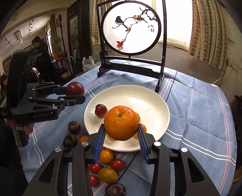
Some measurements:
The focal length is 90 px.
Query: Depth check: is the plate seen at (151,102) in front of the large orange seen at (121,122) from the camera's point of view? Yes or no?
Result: no
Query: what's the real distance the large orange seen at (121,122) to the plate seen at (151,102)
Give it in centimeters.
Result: About 23.7cm apart.
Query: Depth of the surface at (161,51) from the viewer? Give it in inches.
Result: It's about 34.7in away.
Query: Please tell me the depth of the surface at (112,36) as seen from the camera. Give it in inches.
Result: Around 15.1in.
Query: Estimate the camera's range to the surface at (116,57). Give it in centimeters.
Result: Its depth is about 46.5cm.
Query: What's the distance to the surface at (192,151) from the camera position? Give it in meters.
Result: Depth: 0.174m.
